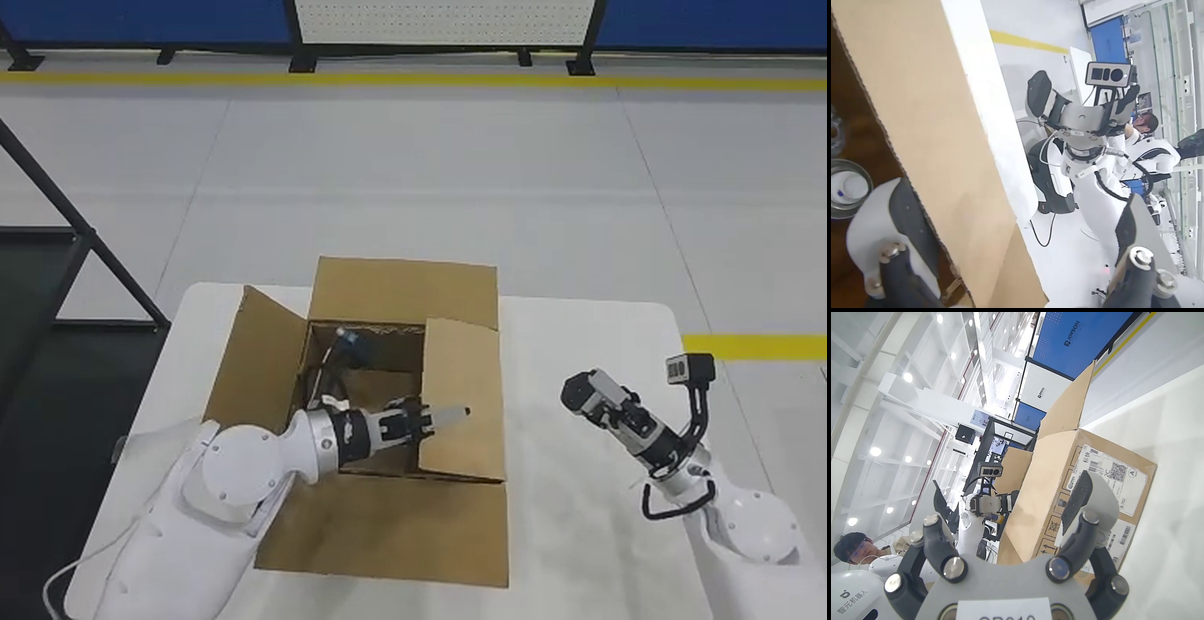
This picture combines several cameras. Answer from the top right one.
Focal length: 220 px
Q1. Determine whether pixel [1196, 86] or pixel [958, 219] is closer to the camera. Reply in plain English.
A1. Depth-wise, of pixel [1196, 86] and pixel [958, 219], the nearer is pixel [958, 219].

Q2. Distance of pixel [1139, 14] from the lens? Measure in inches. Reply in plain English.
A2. Pixel [1139, 14] has a depth from the camera of 256.1 inches.

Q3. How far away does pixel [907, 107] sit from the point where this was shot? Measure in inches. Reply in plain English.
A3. The range from the camera to pixel [907, 107] is 4.6 inches.

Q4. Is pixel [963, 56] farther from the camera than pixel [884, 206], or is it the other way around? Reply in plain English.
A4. Comparing how far pixel [963, 56] and pixel [884, 206] are from the camera, the farther is pixel [963, 56].

